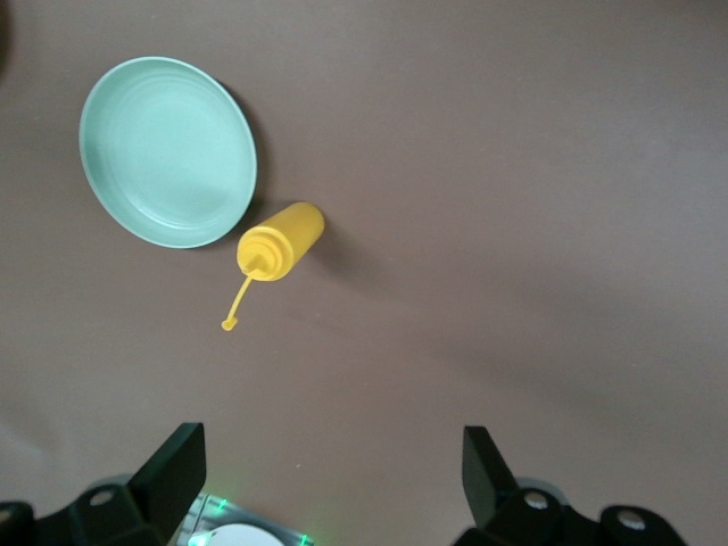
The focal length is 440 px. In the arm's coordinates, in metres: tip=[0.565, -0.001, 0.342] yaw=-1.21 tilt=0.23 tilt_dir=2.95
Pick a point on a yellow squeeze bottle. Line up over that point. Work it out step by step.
Yellow squeeze bottle: pixel (279, 241)
Going straight down, the gripper lands at: (391, 235)
Offset right in the picture ≈ -0.083 m
Offset up in the picture ≈ 0.025 m
Picture right, in the arm's axes = (cos(yaw), sin(yaw)) = (cos(-1.21), sin(-1.21)) = (0.353, -0.936)
Picture up, in the arm's axes = (-sin(yaw), cos(yaw)) = (0.936, 0.353)
Move = offset right × picture right + offset up × picture up = -0.083 × (0.353, -0.936) + 0.025 × (0.936, 0.353) = (-0.006, 0.087) m
Target = tip + move = (0.565, -0.001) + (-0.006, 0.087) = (0.559, 0.086) m
Length of the move = √((-0.006)² + 0.087²) = 0.087 m
Lined up to begin with (within 0.02 m)? 0.087 ≥ 0.02, so no
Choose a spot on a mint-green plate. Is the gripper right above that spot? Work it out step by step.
Mint-green plate: pixel (166, 151)
Going straight down, the gripper lands at: (391, 235)
Offset right in the picture ≈ -0.249 m
Offset up in the picture ≈ 0.091 m
Picture right, in the arm's axes = (cos(yaw), sin(yaw)) = (cos(-1.21), sin(-1.21)) = (0.353, -0.936)
Picture up, in the arm's axes = (-sin(yaw), cos(yaw)) = (0.936, 0.353)
Move = offset right × picture right + offset up × picture up = -0.249 × (0.353, -0.936) + 0.091 × (0.936, 0.353) = (-0.003, 0.265) m
Target = tip + move = (0.565, -0.001) + (-0.003, 0.265) = (0.562, 0.264) m
Length of the move = √((-0.003)² + 0.265²) = 0.265 m
Lined up (within 0.02 m)? 0.265 ≥ 0.02, so no
